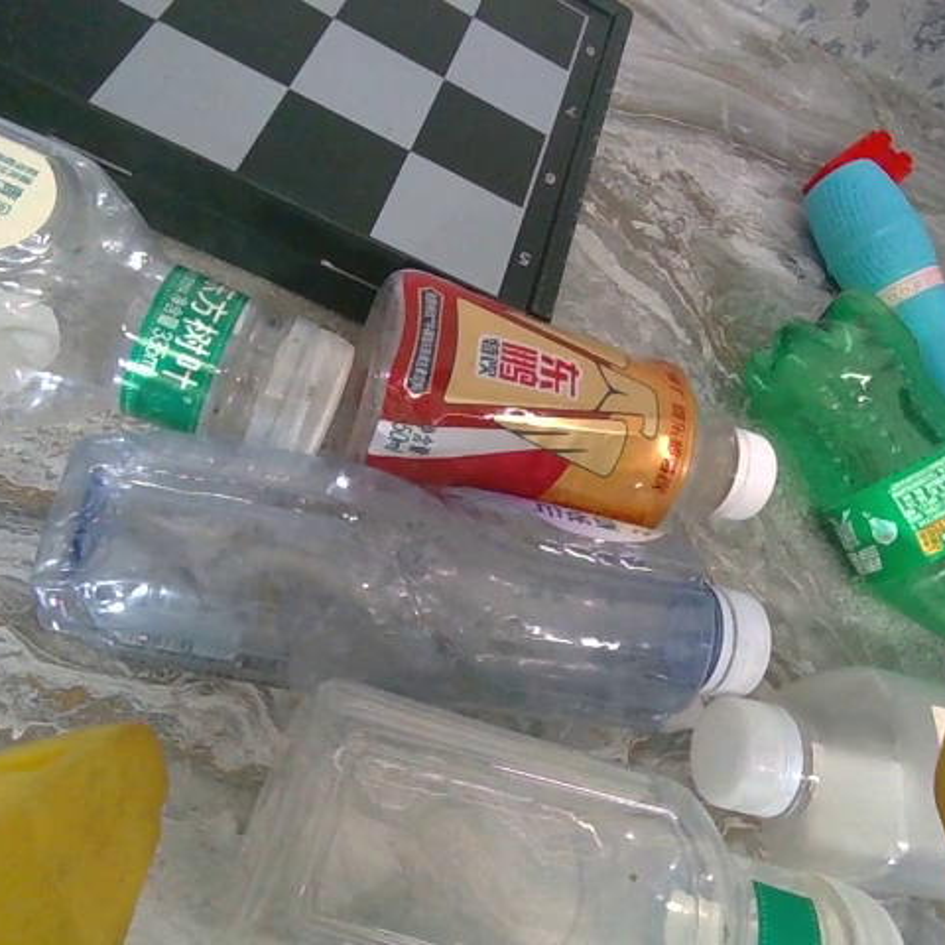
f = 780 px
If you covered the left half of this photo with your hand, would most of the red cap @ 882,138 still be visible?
yes
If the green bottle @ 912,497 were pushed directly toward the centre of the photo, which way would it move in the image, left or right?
left
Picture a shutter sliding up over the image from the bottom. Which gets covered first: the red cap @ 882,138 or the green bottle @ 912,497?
the green bottle
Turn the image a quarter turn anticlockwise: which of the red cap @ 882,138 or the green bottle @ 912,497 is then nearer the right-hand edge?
the green bottle
